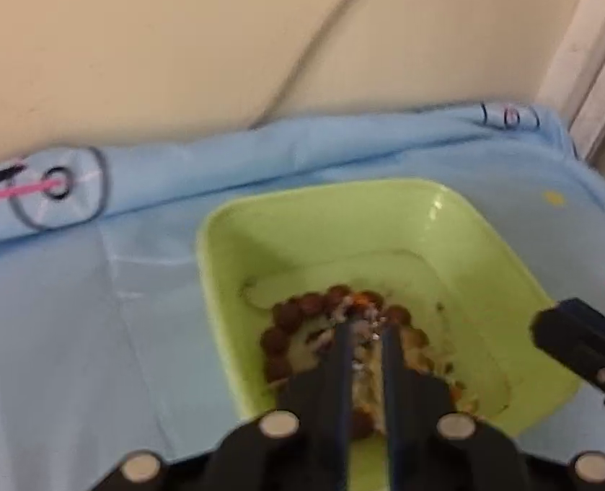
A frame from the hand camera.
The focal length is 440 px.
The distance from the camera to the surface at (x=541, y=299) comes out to 0.22m.
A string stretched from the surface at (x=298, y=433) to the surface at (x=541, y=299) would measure 0.20m.
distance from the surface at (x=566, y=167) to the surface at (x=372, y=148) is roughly 0.23m
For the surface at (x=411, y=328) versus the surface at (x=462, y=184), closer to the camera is the surface at (x=411, y=328).
